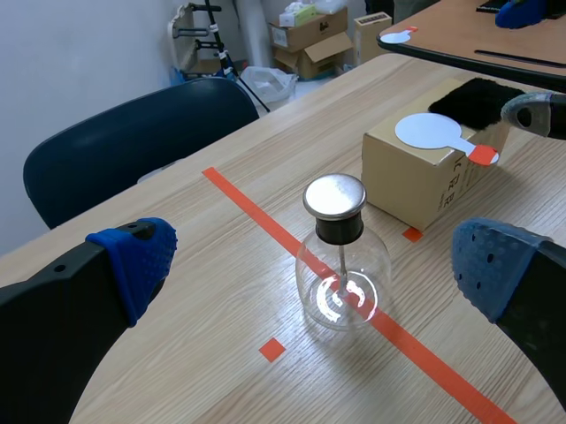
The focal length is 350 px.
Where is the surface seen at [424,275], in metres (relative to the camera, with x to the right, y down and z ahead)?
(0.151, 0.061, 0.379)

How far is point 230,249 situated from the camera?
44.3cm

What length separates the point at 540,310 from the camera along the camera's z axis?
7.7 centimetres

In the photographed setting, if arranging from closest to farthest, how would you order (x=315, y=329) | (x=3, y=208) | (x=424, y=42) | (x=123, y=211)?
(x=315, y=329)
(x=123, y=211)
(x=424, y=42)
(x=3, y=208)

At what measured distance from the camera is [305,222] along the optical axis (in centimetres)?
45.8

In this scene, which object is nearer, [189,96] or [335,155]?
[335,155]

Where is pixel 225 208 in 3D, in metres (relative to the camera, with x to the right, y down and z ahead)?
(-0.087, -0.016, 0.498)

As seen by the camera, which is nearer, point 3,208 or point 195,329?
point 195,329

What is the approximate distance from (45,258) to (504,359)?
1.857ft

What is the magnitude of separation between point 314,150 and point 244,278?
25.5cm

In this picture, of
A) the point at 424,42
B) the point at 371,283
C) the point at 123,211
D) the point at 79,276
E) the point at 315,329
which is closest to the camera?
the point at 79,276

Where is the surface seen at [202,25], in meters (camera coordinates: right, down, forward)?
(-0.519, -1.204, 2.132)

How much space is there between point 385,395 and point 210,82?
1.969 feet

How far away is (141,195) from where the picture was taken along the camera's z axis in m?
0.550

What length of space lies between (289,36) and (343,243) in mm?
2096

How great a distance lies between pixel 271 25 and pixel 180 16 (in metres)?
0.561

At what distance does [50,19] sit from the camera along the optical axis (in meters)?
1.121

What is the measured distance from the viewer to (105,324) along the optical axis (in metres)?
0.083

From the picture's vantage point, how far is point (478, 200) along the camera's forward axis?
44.1 centimetres

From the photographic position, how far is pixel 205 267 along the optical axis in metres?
0.430

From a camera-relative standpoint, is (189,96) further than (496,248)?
Yes

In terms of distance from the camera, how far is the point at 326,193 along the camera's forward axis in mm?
268

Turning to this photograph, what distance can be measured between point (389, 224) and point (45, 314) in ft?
1.341
